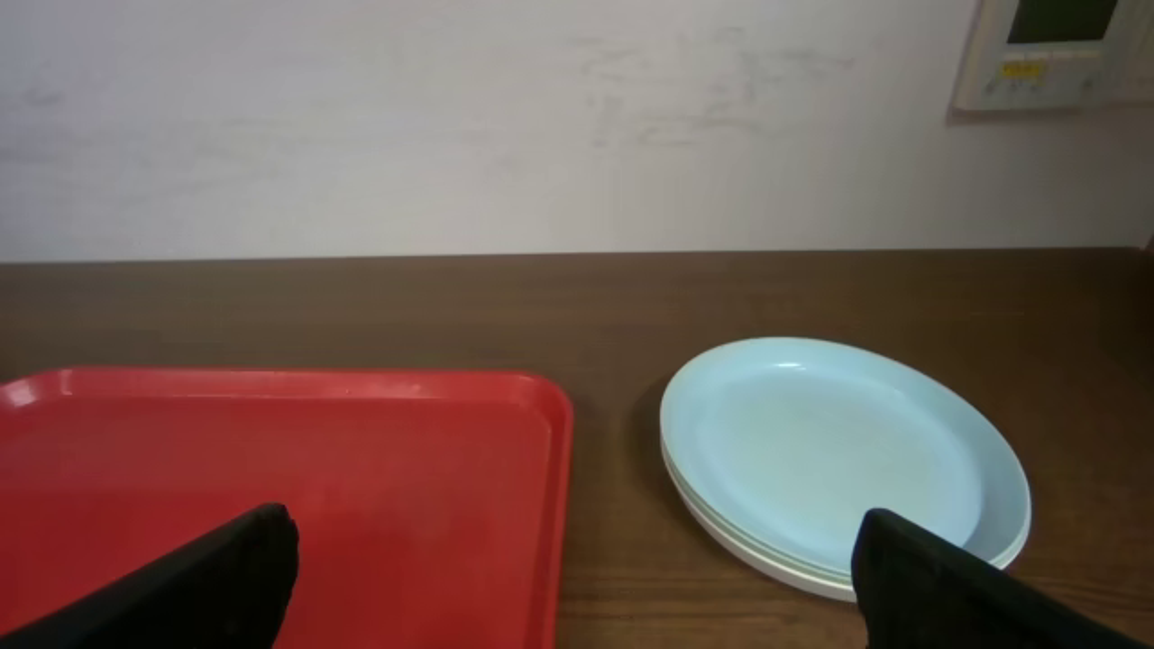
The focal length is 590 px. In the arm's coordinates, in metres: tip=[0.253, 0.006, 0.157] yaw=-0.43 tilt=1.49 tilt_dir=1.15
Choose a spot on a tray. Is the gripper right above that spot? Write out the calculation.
Tray: pixel (410, 460)
Going straight down, the gripper lands: below the picture
Offset right in the picture ≈ -0.106 m
Offset up in the picture ≈ 0.201 m
Picture right, in the arm's axes = (cos(yaw), sin(yaw)) = (cos(-0.43), sin(-0.43)) = (0.909, -0.417)
Picture up, in the arm's axes = (-sin(yaw), cos(yaw)) = (0.417, 0.909)
Move = offset right × picture right + offset up × picture up = -0.106 × (0.909, -0.417) + 0.201 × (0.417, 0.909) = (-0.013, 0.227) m
Goal = tip + move = (0.253, 0.006) + (-0.013, 0.227) = (0.240, 0.233) m
Length of the move = √((-0.013)² + 0.227²) = 0.227 m
Lined up (within 0.02 m)? 0.227 ≥ 0.02, so no
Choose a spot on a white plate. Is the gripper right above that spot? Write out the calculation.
White plate: pixel (815, 433)
Going straight down, the gripper lands: below the picture
Offset right in the picture ≈ 0.141 m
Offset up in the picture ≈ 0.211 m
Picture right, in the arm's axes = (cos(yaw), sin(yaw)) = (cos(-0.43), sin(-0.43)) = (0.909, -0.417)
Picture up, in the arm's axes = (-sin(yaw), cos(yaw)) = (0.417, 0.909)
Move = offset right × picture right + offset up × picture up = 0.141 × (0.909, -0.417) + 0.211 × (0.417, 0.909) = (0.216, 0.133) m
Goal = tip + move = (0.253, 0.006) + (0.216, 0.133) = (0.469, 0.139) m
Length of the move = √(0.216² + 0.133²) = 0.254 m
Lined up (within 0.02 m)? 0.254 ≥ 0.02, so no
